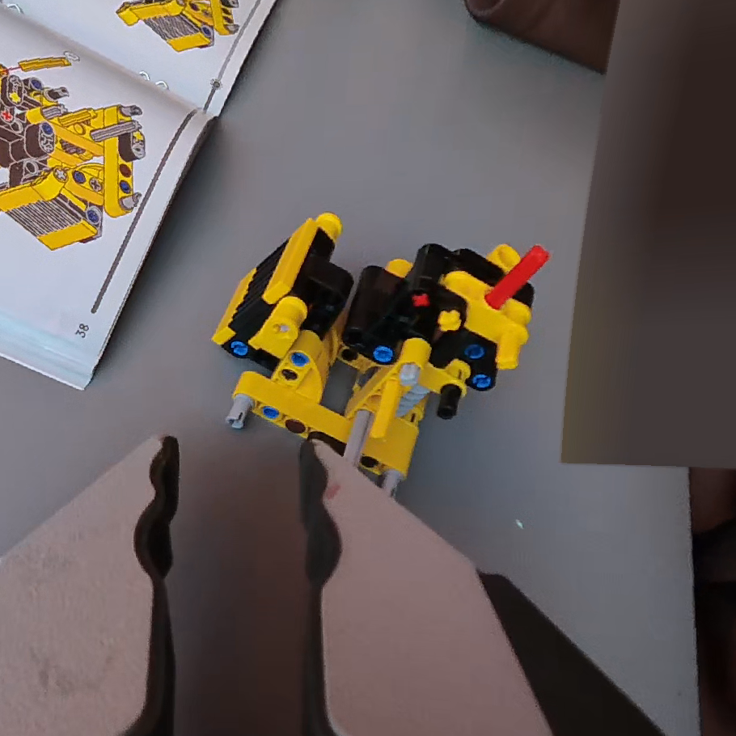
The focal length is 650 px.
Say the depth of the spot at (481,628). ~3.3 inches
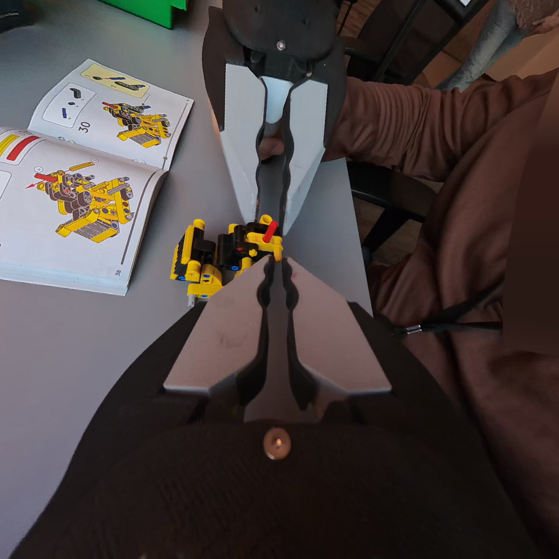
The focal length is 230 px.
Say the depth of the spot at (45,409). ~4.7 inches
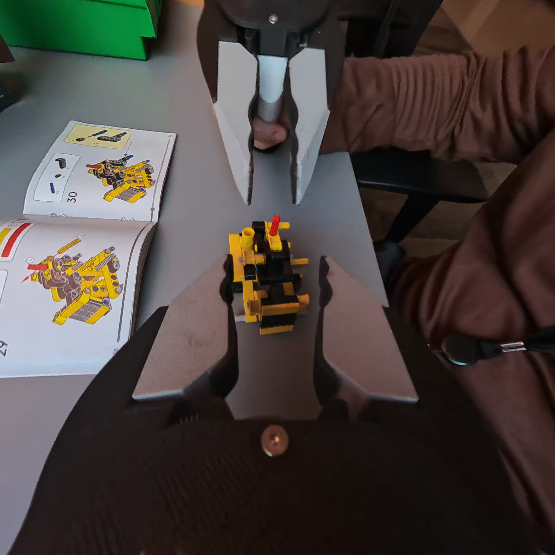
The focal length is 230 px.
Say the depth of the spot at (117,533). ~1.5 inches
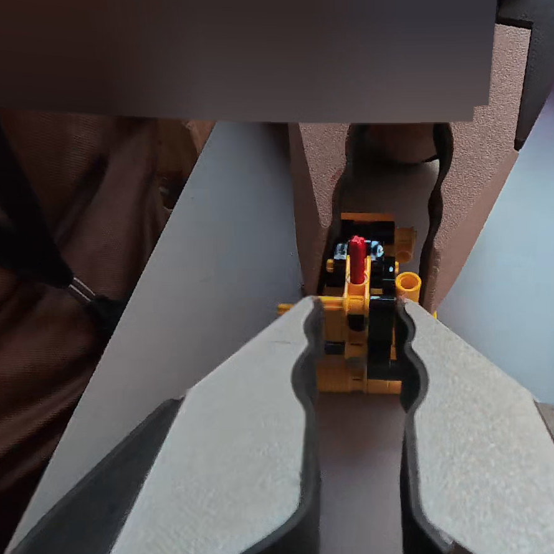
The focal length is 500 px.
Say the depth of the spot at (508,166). ~6.4 inches
